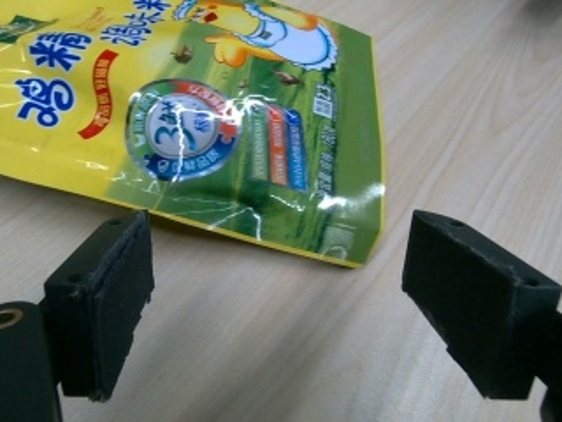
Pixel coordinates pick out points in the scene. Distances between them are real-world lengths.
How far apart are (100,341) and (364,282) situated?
0.101m

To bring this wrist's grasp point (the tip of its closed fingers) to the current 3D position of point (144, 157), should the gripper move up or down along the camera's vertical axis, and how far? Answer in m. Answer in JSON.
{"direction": "up", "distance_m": 0.025}

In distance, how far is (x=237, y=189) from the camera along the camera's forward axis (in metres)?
0.129

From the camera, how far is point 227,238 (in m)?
0.139

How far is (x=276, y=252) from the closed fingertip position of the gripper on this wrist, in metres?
0.029

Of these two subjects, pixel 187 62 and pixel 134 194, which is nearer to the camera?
pixel 134 194

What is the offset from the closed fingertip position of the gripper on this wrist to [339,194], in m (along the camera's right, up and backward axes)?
(0.021, 0.012, -0.027)

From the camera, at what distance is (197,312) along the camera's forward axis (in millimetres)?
123

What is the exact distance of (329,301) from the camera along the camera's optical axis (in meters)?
0.135

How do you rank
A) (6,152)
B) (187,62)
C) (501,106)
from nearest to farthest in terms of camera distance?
(6,152)
(187,62)
(501,106)

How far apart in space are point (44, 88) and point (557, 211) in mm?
222

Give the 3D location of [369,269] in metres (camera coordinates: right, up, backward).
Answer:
(0.033, -0.022, -0.145)

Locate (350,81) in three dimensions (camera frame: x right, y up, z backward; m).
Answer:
(0.030, 0.057, -0.172)

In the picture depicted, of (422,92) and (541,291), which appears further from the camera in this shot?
(422,92)

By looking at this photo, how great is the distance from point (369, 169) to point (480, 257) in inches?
3.04

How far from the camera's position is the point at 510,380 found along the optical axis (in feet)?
0.242

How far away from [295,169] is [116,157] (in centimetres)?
6.3

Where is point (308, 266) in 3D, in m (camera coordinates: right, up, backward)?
(0.010, -0.020, -0.141)

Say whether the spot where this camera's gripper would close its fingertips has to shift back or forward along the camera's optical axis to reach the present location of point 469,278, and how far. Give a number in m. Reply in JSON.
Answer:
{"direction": "back", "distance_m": 0.034}

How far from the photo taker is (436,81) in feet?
0.706

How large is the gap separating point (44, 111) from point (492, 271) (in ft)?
0.479

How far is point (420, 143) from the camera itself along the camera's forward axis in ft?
0.614

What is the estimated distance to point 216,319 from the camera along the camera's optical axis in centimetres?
12.3

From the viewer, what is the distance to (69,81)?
13.6 cm

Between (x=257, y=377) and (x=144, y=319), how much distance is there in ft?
0.131

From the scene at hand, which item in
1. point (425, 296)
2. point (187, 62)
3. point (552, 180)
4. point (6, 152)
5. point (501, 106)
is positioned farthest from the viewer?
point (501, 106)
